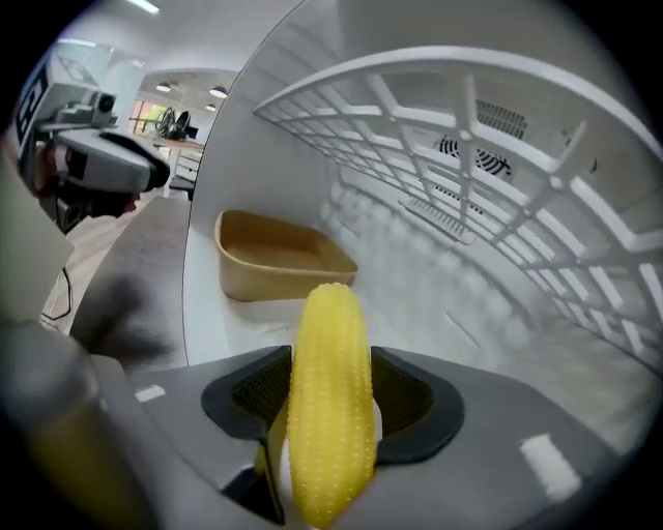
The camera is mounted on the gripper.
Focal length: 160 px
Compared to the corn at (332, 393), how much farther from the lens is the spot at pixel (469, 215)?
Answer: 1.0 inches
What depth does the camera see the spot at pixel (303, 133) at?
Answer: 6.2 inches
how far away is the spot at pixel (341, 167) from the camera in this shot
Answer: 9.9 inches
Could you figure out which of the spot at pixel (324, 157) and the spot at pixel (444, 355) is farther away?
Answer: the spot at pixel (324, 157)
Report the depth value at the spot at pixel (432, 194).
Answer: 4.6 inches
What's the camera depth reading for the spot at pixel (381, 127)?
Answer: 8.2 inches
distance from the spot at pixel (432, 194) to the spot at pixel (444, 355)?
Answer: 7.0 inches
